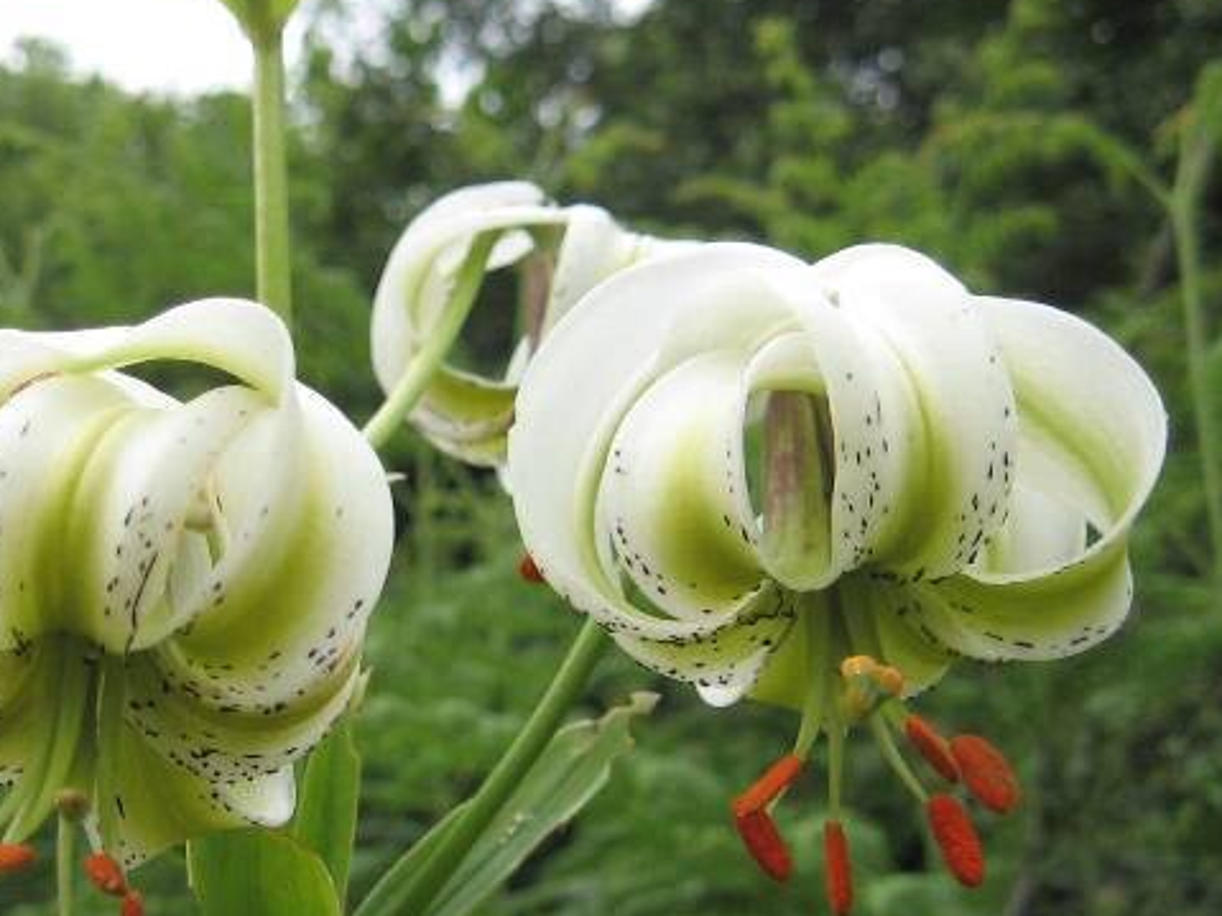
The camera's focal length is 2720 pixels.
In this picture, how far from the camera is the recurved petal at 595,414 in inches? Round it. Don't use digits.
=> eleven inches
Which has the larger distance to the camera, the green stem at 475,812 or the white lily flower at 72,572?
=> the green stem
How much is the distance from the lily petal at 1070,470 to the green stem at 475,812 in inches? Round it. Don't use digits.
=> three inches
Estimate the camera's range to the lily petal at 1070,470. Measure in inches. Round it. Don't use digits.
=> twelve inches
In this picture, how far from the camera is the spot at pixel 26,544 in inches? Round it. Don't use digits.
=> eleven inches
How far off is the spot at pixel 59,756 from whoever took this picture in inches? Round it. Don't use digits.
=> twelve inches
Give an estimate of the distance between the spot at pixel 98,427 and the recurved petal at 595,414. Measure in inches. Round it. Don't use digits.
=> two inches
